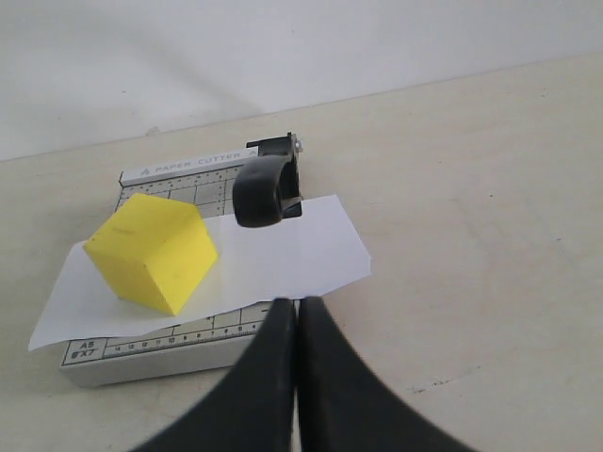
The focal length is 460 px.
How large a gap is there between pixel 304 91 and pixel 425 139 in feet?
0.569

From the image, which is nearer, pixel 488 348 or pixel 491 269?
pixel 488 348

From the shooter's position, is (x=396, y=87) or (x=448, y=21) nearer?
(x=448, y=21)

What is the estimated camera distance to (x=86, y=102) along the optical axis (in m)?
0.603

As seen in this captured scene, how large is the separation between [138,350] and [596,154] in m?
0.441

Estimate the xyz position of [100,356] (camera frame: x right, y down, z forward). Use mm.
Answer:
(-142, 113, 339)

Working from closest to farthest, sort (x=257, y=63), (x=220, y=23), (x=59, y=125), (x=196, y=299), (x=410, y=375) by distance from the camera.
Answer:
(x=410, y=375)
(x=196, y=299)
(x=220, y=23)
(x=257, y=63)
(x=59, y=125)

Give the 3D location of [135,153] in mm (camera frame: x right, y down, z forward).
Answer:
(-210, -61, 608)

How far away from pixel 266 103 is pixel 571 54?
383 millimetres

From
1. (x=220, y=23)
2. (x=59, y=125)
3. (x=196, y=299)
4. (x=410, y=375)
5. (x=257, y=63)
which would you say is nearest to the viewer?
(x=410, y=375)

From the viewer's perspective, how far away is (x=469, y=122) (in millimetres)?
523

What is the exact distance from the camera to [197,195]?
18.03 inches

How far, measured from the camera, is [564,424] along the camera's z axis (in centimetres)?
28.5

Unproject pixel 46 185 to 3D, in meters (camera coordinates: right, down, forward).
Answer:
(-0.313, -0.019, 0.589)

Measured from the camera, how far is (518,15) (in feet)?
1.780

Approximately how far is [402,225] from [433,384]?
0.150 metres

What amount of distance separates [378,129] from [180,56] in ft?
0.831

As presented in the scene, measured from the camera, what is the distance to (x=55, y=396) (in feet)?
1.191

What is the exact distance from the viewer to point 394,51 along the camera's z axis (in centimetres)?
56.7

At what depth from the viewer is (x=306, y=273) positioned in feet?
1.171

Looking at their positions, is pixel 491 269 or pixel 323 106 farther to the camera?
pixel 323 106

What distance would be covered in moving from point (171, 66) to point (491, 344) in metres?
0.461

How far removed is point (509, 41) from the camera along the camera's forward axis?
565 mm
